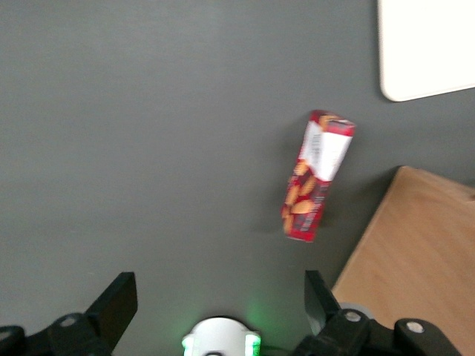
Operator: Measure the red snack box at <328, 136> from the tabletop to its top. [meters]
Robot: As it sits, the red snack box at <328, 136> is 0.111 m tall.
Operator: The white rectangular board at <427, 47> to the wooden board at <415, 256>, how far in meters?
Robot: The estimated distance from the wooden board at <415, 256> to the white rectangular board at <427, 47> is 0.335 m.
